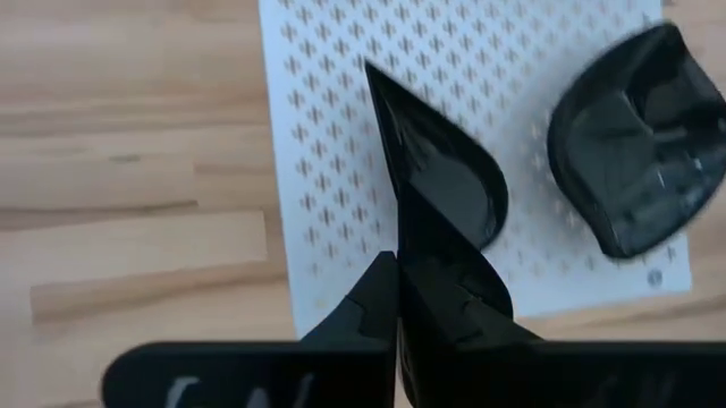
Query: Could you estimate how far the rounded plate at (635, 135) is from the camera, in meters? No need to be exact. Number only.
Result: 0.16
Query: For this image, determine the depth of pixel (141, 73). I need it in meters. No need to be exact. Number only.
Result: 0.29
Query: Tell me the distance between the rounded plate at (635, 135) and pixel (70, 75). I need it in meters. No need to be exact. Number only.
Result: 0.37
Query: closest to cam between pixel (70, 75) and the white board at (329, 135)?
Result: white board at (329, 135)
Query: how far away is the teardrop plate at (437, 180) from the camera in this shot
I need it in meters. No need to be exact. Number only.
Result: 0.16
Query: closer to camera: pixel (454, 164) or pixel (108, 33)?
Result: pixel (454, 164)
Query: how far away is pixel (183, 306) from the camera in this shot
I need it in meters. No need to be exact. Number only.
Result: 0.29
